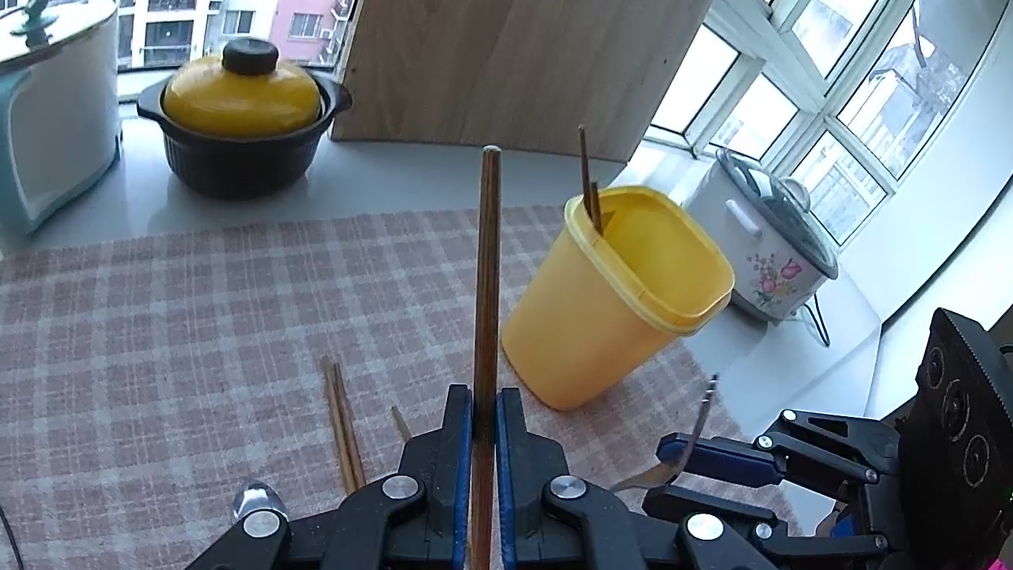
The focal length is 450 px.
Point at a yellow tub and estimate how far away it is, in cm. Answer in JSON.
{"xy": [605, 302], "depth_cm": 26.1}
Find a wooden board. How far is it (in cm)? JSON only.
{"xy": [528, 1], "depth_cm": 44.8}
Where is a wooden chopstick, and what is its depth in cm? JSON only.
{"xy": [480, 504], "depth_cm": 11.6}
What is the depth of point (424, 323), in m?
0.35
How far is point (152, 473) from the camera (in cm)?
18.8
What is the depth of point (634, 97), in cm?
66.1
